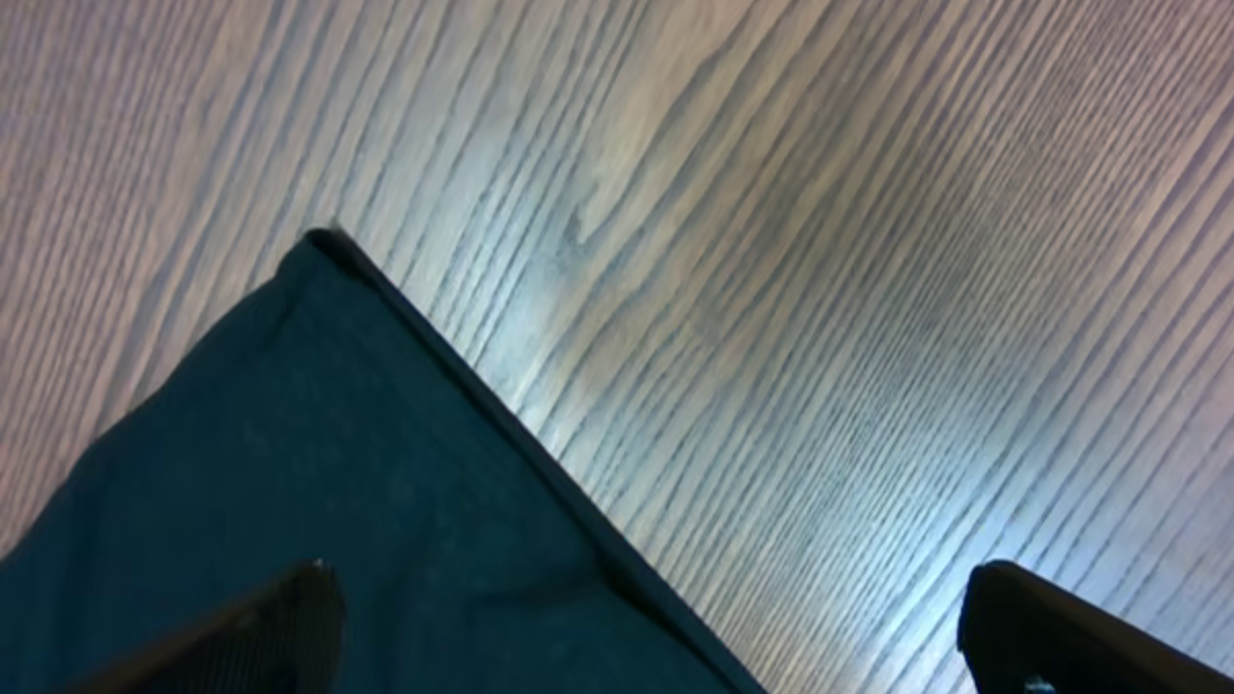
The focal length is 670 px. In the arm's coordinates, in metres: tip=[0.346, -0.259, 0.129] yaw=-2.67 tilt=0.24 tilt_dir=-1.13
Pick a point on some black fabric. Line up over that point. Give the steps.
Black fabric: at (325, 446)
Going straight down, the gripper lands at: (649, 378)
Offset right in the image ~ -0.112 m
Offset up in the image ~ -0.025 m
Image right, in the arm's axes = (cos(yaw), sin(yaw)) = (cos(-2.67), sin(-2.67)) = (-0.891, -0.454)
Image up, in the arm's axes = (-sin(yaw), cos(yaw)) = (0.454, -0.891)
Move = offset right * image right + offset up * image up = -0.112 * (-0.891, -0.454) + (-0.025) * (0.454, -0.891) = (0.088, 0.073) m
Target = tip + move = (0.346, -0.259) + (0.088, 0.073) = (0.434, -0.186) m
Distance to move = sqrt(0.088**2 + 0.073**2) = 0.114 m
Lined up before the move (within 0.02 m)? 0.114 >= 0.02, so no
